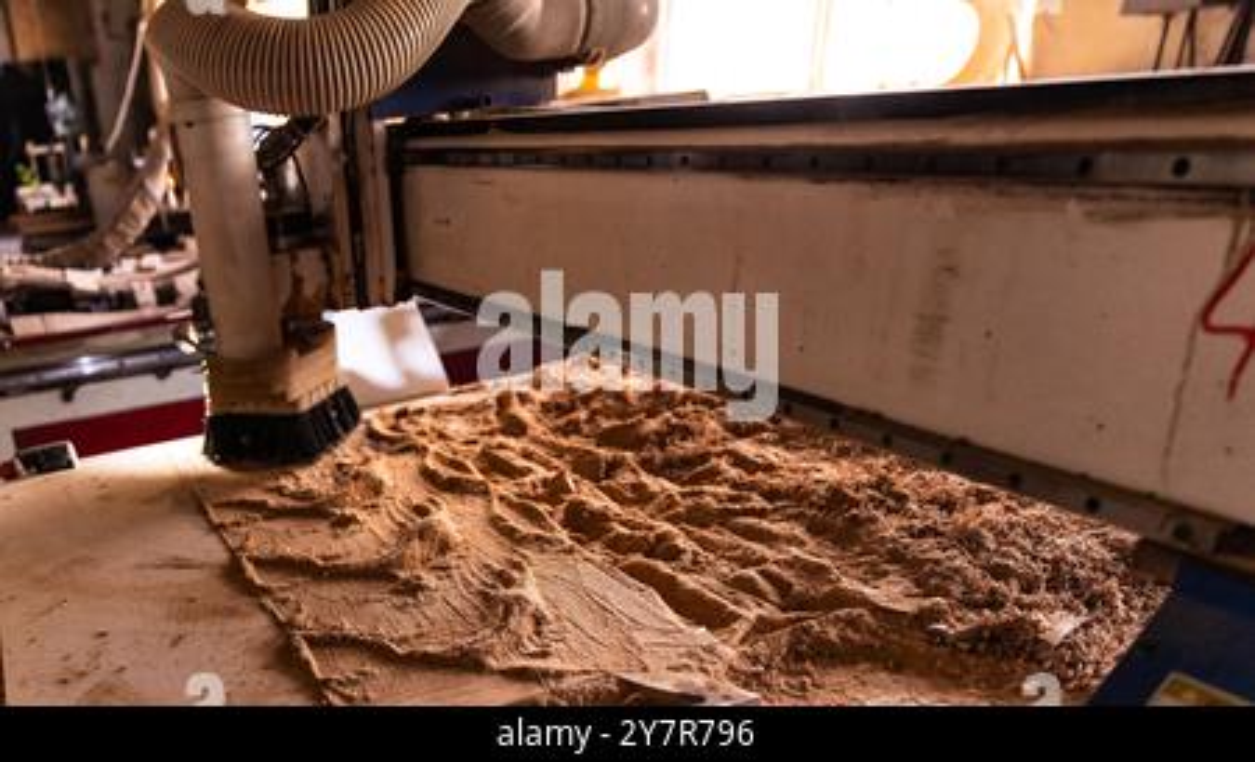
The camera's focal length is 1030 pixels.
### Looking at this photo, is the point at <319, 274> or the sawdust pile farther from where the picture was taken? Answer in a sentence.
I think the point at <319, 274>.

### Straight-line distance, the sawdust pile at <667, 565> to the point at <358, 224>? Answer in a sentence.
The distance is about 68.4 centimeters.

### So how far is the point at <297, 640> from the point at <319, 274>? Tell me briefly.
Straight line: 62.5 centimeters.

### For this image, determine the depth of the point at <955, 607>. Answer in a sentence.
The camera is 108.6 centimeters from the point at <955, 607>.

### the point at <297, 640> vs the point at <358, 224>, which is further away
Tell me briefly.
Farther: the point at <358, 224>

